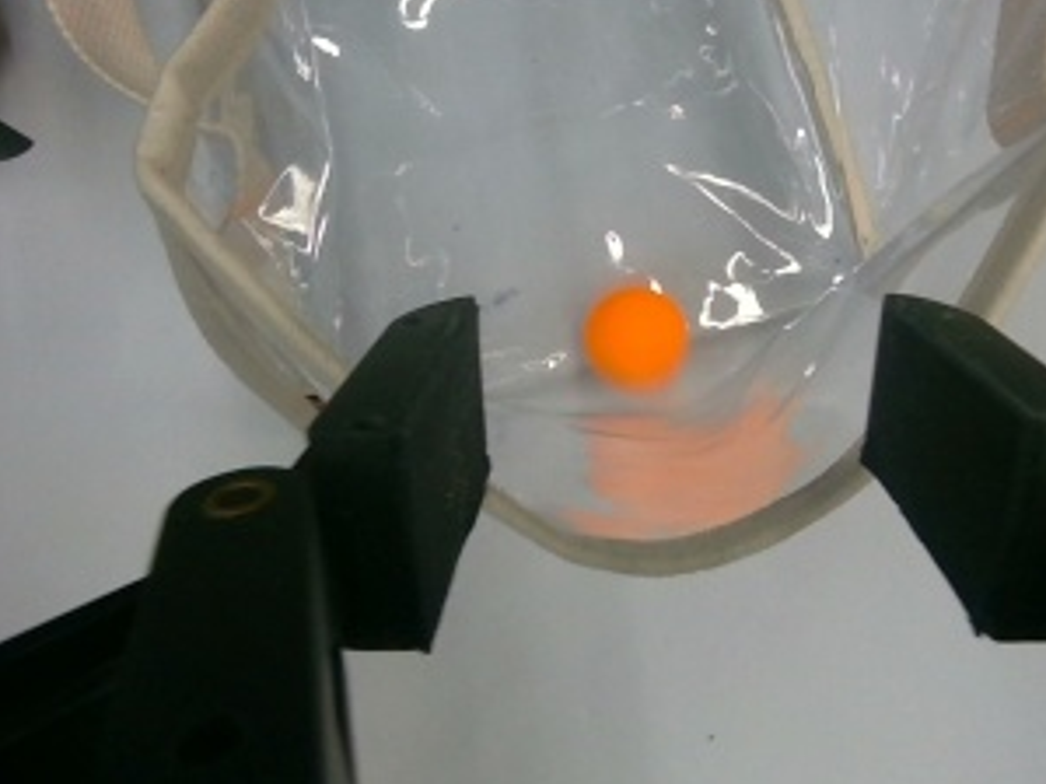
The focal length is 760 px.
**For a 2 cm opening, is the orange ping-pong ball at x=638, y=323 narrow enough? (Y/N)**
N

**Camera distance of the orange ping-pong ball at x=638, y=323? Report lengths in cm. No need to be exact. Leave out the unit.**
31

